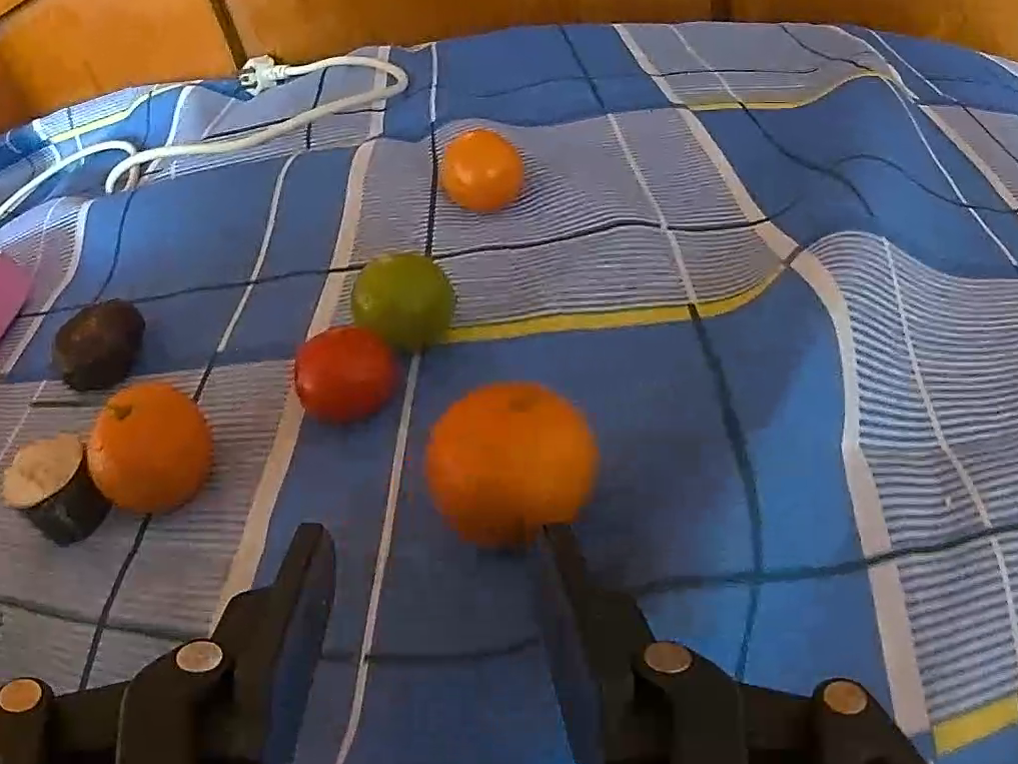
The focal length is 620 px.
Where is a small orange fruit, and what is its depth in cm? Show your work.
Pixel: (480, 170)
Edge pixels: (439, 170), (523, 170)
Size in pixels = 523 − 439 = 84 px
Actual size ≈ 3.4 cm
Depth = focal length × actual size ÷ size in pixels = 620 × 3.4 ÷ 84 = 25.1 cm
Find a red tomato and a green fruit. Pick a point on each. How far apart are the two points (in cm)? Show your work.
Red tomato: at (346, 373), depth ≈ 17.5 cm
Green fruit: at (402, 296), depth ≈ 18.6 cm
Offset in the image plane ≈ 2.8 cm
Depth offset = 18.6 − 17.5 = 1.1 cm
Distance = √(offset in the image plane² + depth offset²) = √(2.8² + 1.1²) = 3.0 cm
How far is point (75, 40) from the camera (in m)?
0.41
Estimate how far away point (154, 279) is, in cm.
26.9
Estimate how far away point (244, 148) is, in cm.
32.7
